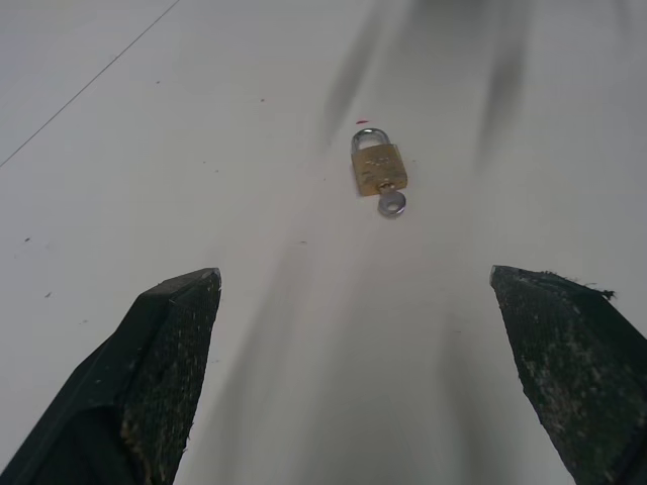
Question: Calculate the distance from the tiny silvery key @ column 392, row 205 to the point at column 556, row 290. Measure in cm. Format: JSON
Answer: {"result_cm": 10.9}

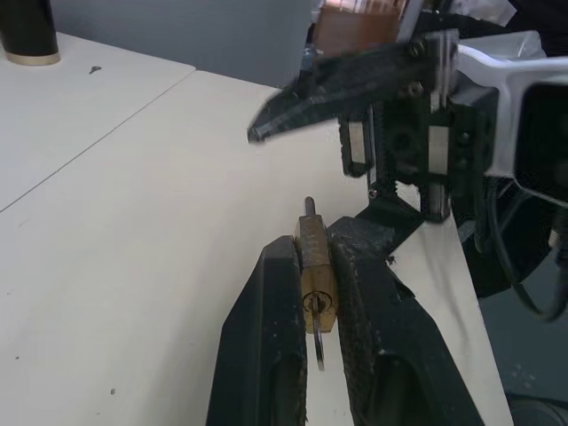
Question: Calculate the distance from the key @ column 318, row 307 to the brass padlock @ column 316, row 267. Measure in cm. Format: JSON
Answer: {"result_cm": 1.1}

